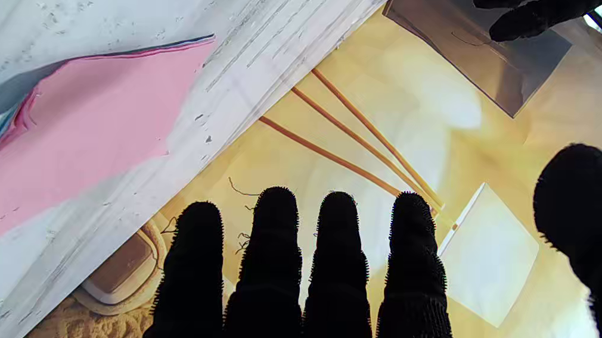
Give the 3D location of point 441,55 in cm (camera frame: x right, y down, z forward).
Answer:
(31.3, -25.3, 70.6)

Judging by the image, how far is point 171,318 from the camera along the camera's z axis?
0.080m

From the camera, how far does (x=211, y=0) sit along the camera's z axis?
221 millimetres

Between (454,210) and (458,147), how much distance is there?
0.133 meters

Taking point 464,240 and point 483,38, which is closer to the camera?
point 464,240

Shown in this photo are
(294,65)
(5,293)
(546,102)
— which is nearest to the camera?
(5,293)

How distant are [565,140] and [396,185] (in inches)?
17.90

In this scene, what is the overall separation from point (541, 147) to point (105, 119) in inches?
31.33

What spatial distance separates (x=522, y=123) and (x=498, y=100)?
0.072 metres

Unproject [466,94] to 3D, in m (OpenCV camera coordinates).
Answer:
(0.357, -0.161, 0.676)

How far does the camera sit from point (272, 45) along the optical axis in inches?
14.81

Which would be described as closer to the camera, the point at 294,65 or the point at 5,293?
the point at 5,293

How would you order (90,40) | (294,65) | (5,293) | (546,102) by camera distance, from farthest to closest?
(546,102) > (294,65) > (5,293) > (90,40)

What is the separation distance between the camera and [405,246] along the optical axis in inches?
4.20

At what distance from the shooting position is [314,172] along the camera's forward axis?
57.2cm

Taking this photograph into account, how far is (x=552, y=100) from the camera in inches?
28.51

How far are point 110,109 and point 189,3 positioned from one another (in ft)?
0.277

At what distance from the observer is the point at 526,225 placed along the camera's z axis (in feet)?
1.941

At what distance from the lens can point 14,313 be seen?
1.195ft

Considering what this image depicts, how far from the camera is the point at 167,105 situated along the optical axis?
0.279 meters

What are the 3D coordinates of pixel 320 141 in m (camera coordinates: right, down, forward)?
(0.037, -0.050, 0.594)

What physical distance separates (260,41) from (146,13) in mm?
166

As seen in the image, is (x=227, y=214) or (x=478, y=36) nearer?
(x=227, y=214)
